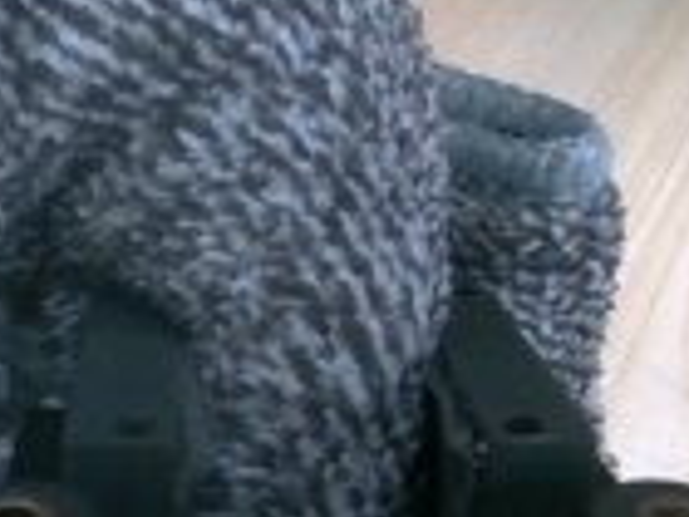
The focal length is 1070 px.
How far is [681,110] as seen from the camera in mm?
183

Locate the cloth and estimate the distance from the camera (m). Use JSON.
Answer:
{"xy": [120, 66], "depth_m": 0.071}

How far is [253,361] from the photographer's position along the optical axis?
7.3 cm

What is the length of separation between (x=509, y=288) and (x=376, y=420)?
0.026 metres

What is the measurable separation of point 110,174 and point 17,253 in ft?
0.033

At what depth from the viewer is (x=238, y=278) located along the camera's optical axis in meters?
0.073

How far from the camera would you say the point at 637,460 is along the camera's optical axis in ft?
0.514

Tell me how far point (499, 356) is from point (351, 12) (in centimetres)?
2.7

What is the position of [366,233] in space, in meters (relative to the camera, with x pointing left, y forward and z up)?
(-0.001, 0.076, 0.002)

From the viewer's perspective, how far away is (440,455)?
7.4 cm

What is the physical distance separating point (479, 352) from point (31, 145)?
0.035m

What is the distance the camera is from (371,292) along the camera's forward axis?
76 millimetres

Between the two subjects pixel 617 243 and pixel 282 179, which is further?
pixel 617 243

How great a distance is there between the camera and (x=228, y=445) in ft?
0.238

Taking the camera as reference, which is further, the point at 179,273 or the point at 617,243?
the point at 617,243

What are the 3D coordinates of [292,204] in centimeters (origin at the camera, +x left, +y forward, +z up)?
(0.4, 7.4, 0.4)

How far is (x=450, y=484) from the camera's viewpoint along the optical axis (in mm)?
72

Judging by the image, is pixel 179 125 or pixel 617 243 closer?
pixel 179 125
